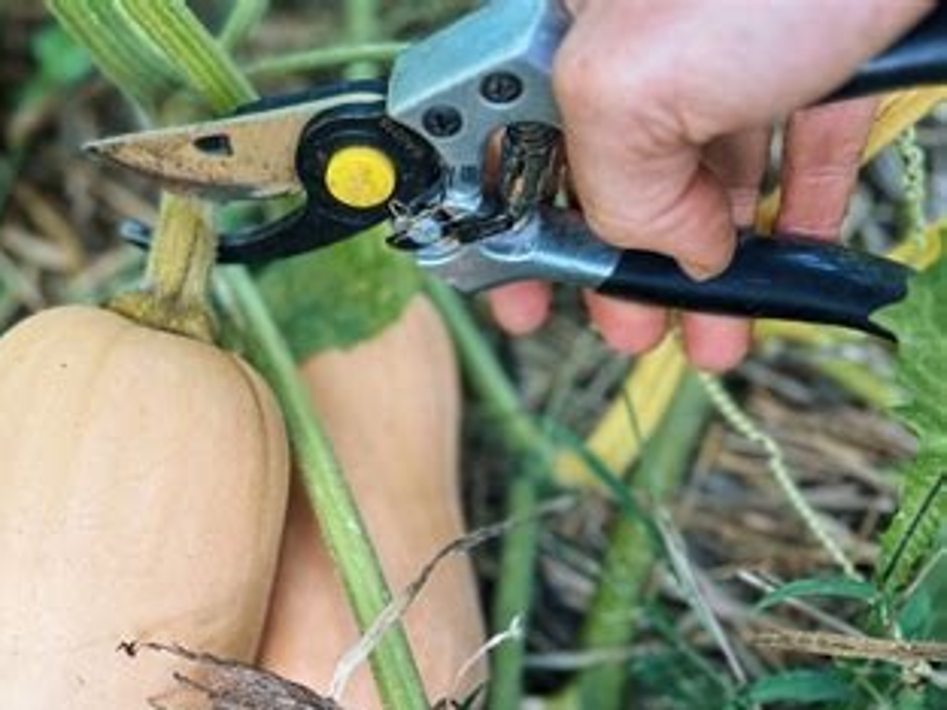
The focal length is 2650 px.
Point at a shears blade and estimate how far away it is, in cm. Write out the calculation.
Location: (229, 147)
Edges: (89, 150), (380, 98)
Size in pixels = √((380 - 89)² + (150 - 98)²) = 296 px
Physical size ≈ 7.5 cm
Distance = focal length × physical size / size in pixels = 2650 × 7.5 / 296 = 67.1 cm
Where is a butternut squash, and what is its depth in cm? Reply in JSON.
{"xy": [396, 508], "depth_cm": 72.9}
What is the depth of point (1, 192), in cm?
88.6
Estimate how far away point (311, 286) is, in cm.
76.3
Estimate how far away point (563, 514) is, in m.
0.813
